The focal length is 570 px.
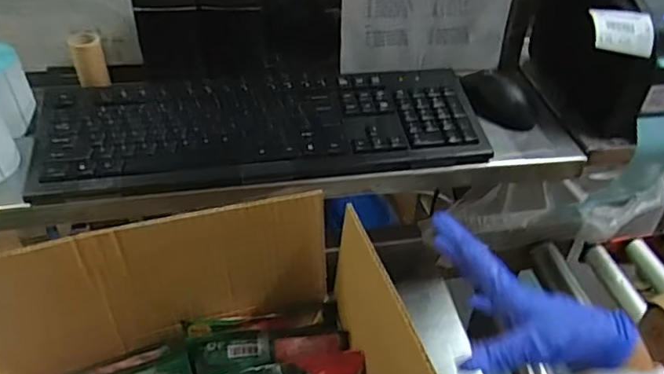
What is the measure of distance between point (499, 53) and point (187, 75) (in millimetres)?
397

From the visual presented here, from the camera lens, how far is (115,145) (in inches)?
22.33

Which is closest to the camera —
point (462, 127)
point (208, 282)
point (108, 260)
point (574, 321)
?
point (574, 321)

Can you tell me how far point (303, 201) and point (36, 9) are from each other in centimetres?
36.2

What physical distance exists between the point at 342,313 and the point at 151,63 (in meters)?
0.337

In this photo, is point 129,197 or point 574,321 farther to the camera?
point 129,197

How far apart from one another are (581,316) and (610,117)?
1.072ft

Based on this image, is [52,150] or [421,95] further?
[421,95]

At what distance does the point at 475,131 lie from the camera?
1.992 ft

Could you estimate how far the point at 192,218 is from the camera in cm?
51.0

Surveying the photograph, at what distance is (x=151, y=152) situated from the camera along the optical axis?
0.566 metres

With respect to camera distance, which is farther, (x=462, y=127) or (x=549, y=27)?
(x=549, y=27)

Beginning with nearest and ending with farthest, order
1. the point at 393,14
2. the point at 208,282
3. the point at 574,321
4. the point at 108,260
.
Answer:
the point at 574,321
the point at 108,260
the point at 208,282
the point at 393,14

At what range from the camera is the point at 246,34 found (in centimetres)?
63.1

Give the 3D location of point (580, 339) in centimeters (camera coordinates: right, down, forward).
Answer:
(17.3, 10.6, 38.0)

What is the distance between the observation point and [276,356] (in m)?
0.545

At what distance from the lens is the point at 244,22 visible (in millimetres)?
626

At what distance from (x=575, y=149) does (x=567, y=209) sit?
0.674ft

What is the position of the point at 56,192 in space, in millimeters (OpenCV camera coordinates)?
(-248, 5, 541)

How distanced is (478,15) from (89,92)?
1.511 feet

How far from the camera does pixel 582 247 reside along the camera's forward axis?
2.715 feet

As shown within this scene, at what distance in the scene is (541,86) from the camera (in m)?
0.746

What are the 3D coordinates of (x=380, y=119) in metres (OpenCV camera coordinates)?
(0.053, -0.072, 0.613)
